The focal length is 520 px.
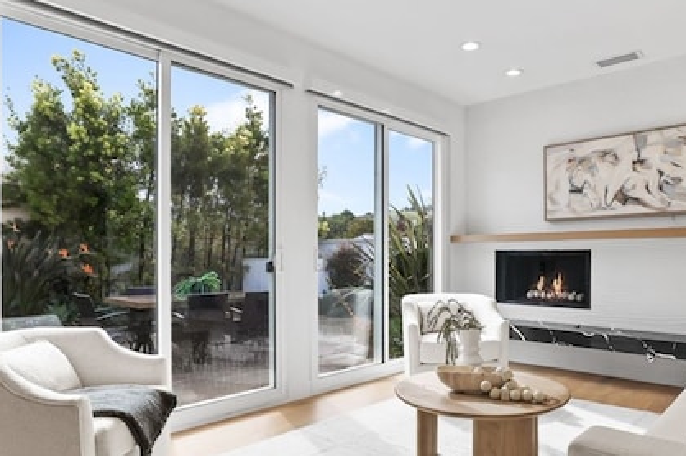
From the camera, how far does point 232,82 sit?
11.9ft

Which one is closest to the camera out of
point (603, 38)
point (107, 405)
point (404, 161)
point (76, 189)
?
point (107, 405)

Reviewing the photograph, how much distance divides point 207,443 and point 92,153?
173 centimetres

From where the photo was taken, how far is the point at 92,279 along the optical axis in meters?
2.97

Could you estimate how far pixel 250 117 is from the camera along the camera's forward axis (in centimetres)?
370

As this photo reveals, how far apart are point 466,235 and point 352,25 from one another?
96.8 inches

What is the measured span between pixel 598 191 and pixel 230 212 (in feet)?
10.2

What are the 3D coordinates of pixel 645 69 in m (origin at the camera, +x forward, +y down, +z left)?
(4.19, -1.33, -2.55)

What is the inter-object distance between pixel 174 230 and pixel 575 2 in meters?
2.86

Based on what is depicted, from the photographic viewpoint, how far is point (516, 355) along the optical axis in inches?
193

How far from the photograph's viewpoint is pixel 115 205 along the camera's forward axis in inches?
121

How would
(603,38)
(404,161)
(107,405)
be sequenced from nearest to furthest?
(107,405) < (603,38) < (404,161)

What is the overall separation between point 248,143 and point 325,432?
6.50 ft

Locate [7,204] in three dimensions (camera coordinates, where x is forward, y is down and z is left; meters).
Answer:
(2.72, -0.11, 1.63)

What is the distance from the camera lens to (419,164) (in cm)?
506

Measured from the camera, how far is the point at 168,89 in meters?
3.27

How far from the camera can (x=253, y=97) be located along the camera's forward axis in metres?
3.73

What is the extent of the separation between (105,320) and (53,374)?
72cm

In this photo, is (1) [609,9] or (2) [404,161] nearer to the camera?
(1) [609,9]

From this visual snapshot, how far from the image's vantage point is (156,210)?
10.5ft

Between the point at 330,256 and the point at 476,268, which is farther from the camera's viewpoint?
the point at 476,268

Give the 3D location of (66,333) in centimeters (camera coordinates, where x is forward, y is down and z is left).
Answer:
(253, 50, 128)

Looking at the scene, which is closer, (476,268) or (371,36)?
(371,36)
